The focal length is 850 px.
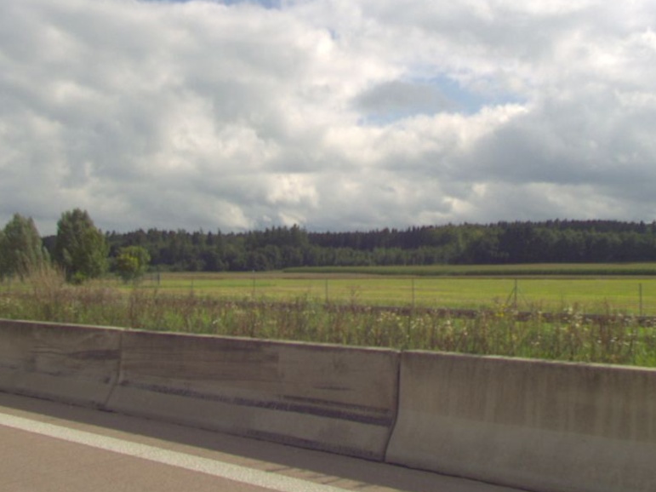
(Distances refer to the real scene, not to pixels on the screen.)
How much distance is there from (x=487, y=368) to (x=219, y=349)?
2743mm

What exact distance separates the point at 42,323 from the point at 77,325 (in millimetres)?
449

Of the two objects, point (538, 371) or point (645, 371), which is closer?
point (645, 371)

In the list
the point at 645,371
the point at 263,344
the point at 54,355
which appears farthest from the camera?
the point at 54,355

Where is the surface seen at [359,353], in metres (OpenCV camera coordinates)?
(0.25, 0.82, 6.69)

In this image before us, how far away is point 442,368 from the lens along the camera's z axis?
620 centimetres

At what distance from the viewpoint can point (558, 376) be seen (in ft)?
18.5

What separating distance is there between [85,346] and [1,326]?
181cm

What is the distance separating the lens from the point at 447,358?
619 cm

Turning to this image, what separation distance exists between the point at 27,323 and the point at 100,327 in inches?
52.6

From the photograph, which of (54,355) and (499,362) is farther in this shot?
(54,355)

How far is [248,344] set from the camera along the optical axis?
7.48 m

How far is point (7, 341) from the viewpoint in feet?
33.1

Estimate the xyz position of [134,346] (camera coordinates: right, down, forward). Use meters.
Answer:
(-1.97, 0.98, 8.53)

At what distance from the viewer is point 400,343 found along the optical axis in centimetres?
691

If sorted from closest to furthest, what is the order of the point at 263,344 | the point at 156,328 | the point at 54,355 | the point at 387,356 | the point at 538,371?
the point at 538,371 → the point at 387,356 → the point at 263,344 → the point at 156,328 → the point at 54,355

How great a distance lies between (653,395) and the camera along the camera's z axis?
17.1 feet

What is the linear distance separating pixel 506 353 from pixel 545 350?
28 centimetres

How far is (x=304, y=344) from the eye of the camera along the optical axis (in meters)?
7.04

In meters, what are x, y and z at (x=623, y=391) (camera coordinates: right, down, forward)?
(1.81, 0.87, 5.28)

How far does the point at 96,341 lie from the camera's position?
8.91 meters

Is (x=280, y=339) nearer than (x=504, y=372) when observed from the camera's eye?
No

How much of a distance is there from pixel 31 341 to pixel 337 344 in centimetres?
430
